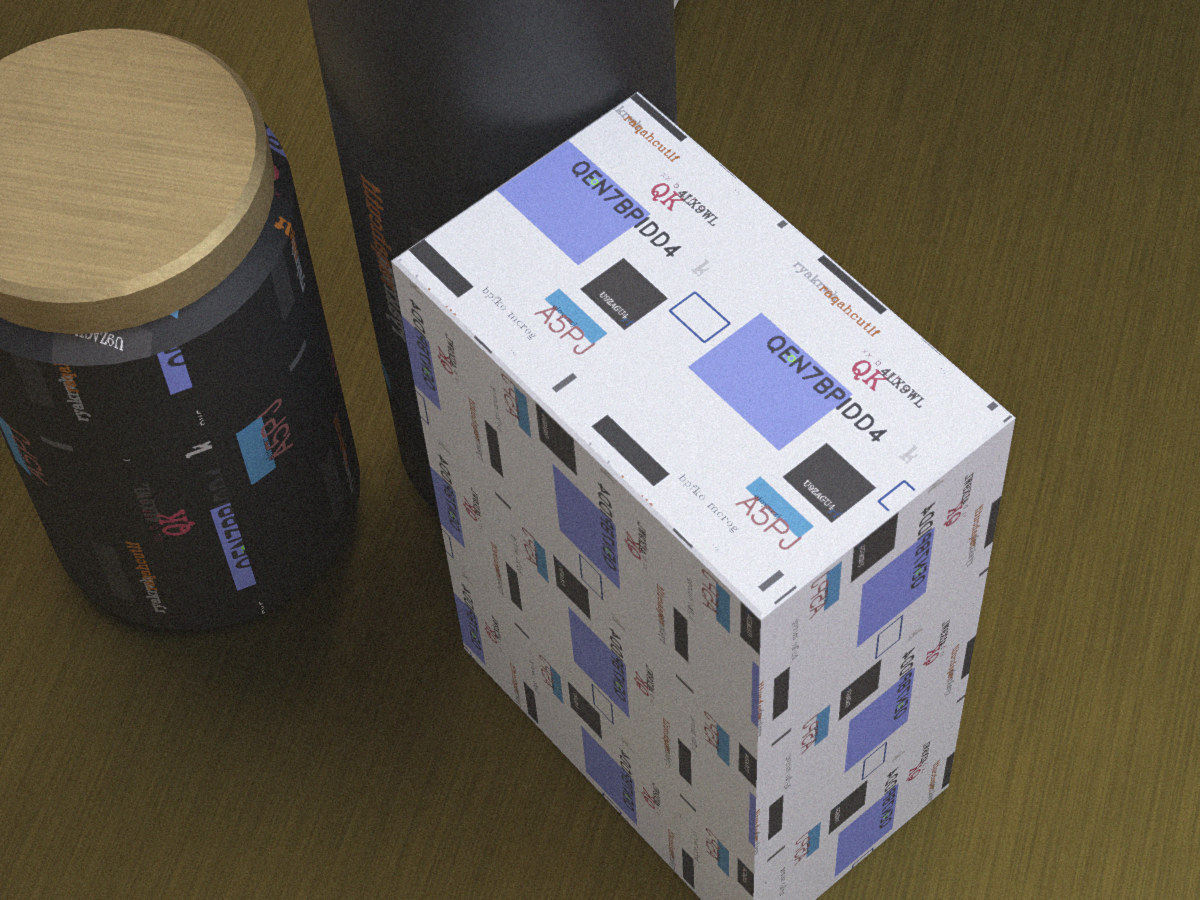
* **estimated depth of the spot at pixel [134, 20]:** 74 cm
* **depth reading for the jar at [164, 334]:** 52 cm
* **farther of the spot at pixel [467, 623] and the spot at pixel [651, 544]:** The spot at pixel [467, 623]
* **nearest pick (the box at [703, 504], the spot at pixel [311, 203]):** The box at [703, 504]
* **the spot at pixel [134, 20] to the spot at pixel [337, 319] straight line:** 13 cm
